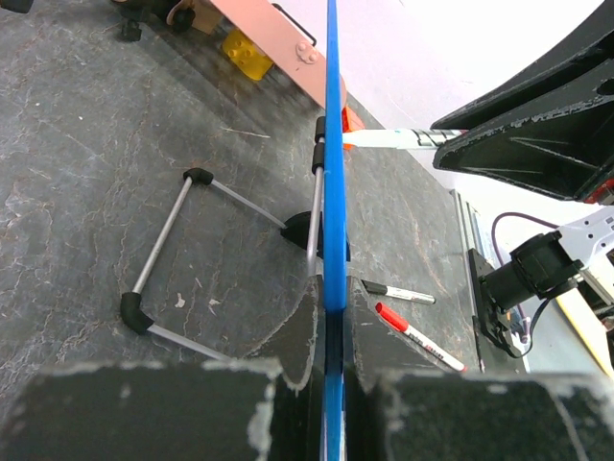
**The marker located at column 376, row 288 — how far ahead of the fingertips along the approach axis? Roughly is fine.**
15cm

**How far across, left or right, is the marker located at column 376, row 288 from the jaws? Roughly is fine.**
4cm right

